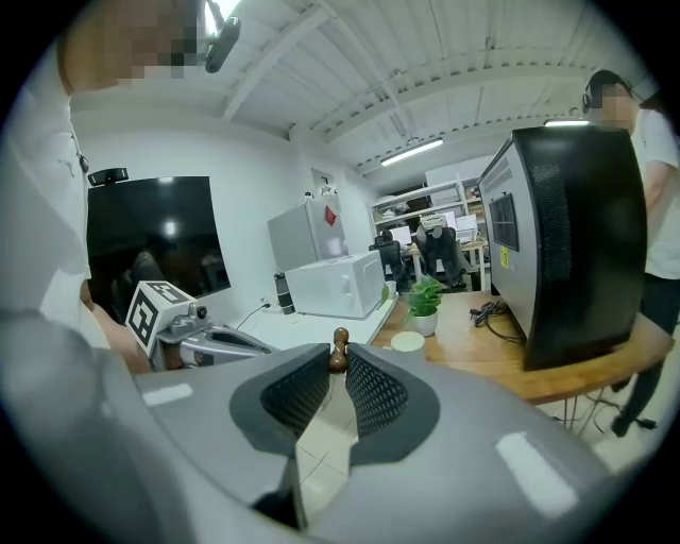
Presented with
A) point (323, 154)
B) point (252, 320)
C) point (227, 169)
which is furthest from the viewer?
point (323, 154)

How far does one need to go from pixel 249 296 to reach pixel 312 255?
2.143ft

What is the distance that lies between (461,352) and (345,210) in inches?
94.95

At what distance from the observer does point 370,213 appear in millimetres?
3427

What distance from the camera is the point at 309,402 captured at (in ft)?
0.253

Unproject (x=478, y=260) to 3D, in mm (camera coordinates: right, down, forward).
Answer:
(2492, -137, 2395)

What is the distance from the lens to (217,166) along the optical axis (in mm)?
1072

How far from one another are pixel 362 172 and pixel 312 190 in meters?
2.181

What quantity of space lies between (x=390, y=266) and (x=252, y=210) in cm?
206.4

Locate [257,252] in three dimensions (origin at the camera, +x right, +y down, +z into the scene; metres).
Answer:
(-0.761, -0.146, 1.365)

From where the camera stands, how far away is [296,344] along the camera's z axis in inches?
22.74

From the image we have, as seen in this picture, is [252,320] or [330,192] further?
[330,192]

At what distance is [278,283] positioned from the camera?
2.996 ft

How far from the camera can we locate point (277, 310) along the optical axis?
996 mm

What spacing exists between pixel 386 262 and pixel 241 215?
81.81 inches

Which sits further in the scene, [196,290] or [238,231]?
[238,231]

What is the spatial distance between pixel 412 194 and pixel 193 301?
3628 mm

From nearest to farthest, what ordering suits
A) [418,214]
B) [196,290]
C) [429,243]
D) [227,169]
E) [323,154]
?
[196,290] < [227,169] < [429,243] < [323,154] < [418,214]

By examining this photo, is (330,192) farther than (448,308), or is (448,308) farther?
(330,192)

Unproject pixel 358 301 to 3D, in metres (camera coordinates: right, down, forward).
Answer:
(0.070, 0.133, 0.641)

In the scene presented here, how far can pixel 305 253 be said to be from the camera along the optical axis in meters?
1.319

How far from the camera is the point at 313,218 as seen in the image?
125.0 centimetres

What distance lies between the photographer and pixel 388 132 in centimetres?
229.8
